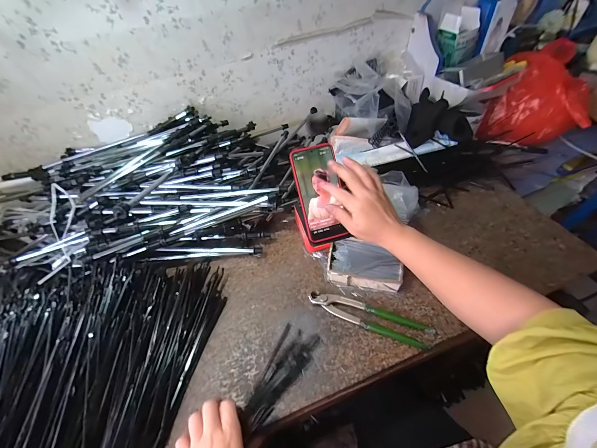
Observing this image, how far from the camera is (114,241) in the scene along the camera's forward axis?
19.70 inches

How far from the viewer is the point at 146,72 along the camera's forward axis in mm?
600

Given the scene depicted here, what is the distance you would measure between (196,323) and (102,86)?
54.9 centimetres

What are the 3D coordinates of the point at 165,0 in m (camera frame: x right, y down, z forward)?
(-0.259, -0.434, 0.527)

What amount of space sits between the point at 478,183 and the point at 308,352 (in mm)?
535

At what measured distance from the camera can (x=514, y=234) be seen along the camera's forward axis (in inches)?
21.07

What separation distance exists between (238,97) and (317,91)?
0.226 m

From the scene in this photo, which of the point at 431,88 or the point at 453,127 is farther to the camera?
the point at 431,88

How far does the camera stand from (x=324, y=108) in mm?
820

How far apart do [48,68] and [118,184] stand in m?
0.260

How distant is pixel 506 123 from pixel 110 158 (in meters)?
0.996

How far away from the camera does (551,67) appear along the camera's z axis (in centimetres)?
67.1

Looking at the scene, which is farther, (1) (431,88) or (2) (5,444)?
(1) (431,88)

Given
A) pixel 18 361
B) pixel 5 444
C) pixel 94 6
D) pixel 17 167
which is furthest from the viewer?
pixel 17 167

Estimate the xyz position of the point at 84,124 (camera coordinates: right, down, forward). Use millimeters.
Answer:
(-495, -230, 626)

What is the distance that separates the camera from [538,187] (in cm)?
70.5

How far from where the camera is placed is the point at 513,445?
253 mm

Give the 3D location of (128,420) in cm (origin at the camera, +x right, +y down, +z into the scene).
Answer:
(-22.4, 25.9, 35.7)

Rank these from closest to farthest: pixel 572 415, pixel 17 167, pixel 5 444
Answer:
1. pixel 572 415
2. pixel 5 444
3. pixel 17 167

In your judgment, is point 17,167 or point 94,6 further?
point 17,167

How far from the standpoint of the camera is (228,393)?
39.7 centimetres

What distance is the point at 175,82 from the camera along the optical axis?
2.074 feet

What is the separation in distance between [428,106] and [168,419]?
773 mm
